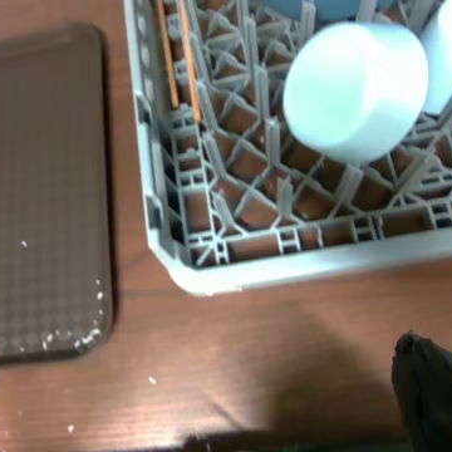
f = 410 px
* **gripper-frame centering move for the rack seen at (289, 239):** 10 cm right; 10 cm down
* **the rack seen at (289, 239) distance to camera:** 38 cm
